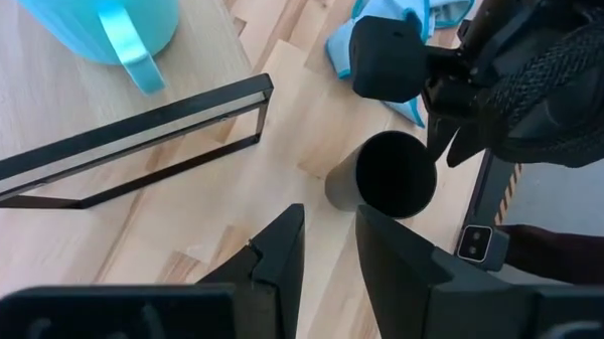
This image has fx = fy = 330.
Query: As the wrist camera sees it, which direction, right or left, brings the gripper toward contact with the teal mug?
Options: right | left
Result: left
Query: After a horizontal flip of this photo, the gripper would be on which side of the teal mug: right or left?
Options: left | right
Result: left
